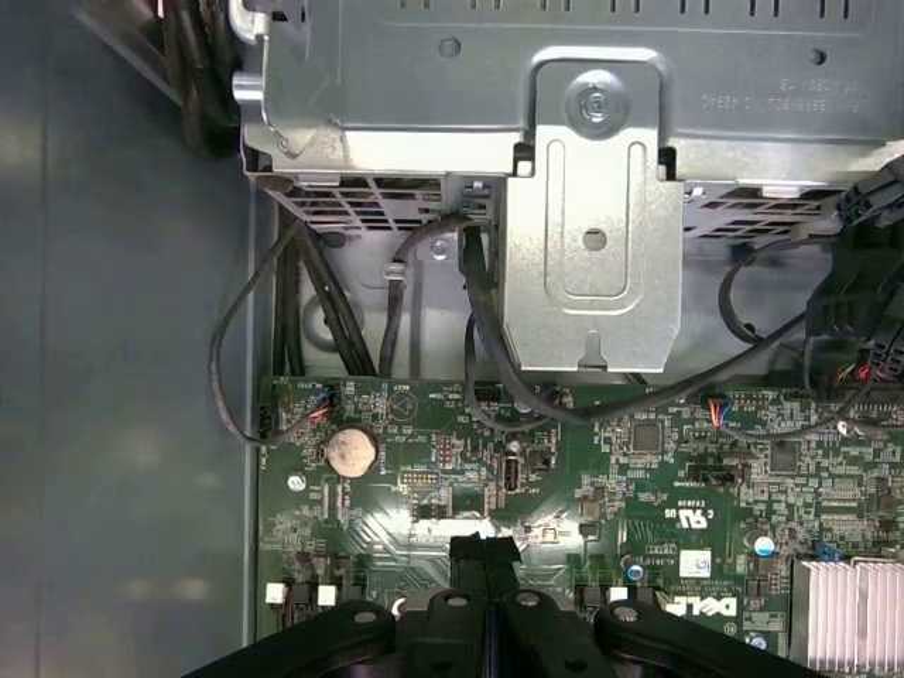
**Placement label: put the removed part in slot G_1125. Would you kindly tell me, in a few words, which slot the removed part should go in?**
Slot G_1125

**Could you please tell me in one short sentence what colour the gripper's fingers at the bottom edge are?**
The gripper's fingers are black.

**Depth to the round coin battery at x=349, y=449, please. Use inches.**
9.1 inches

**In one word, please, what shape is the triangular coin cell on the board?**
Round

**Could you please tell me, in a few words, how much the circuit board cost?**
Can't tell from the photo.

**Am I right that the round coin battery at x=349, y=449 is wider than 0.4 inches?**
yes

